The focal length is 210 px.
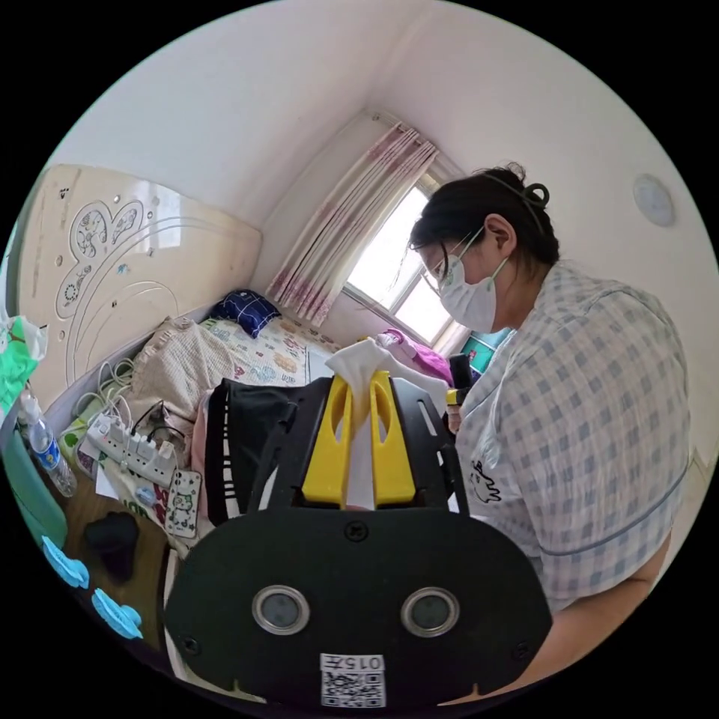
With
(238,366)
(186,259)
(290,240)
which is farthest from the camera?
(290,240)

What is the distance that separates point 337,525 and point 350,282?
2613 millimetres

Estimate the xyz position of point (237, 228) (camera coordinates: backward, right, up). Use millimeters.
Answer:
(-1115, -862, 963)

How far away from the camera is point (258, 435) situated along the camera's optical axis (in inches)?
20.89

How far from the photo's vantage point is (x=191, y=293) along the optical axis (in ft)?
2.957

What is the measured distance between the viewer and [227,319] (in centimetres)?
137.5

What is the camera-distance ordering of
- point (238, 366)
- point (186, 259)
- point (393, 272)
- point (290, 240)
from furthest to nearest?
point (393, 272), point (290, 240), point (238, 366), point (186, 259)

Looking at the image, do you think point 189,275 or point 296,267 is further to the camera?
point 296,267

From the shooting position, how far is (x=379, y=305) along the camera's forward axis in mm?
2629

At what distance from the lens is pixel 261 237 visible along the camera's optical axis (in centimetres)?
174.2

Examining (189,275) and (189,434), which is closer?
(189,434)

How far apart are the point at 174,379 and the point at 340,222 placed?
6.583ft

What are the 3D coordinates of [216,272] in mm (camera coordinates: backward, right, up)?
(-1123, -971, 629)

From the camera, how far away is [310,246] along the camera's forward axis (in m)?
1.887

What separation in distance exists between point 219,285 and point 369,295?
1.762 m

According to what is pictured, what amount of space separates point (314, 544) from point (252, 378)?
1.166 metres

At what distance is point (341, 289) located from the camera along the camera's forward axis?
2.274 metres

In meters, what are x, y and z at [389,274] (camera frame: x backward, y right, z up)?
(-2.494, 0.351, 1.169)

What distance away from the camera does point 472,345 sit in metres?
2.723

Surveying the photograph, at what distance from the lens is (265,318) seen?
171.1 cm

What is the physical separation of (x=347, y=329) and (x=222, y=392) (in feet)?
6.713

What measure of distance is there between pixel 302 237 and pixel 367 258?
2.607 ft

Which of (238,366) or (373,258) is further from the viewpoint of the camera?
(373,258)
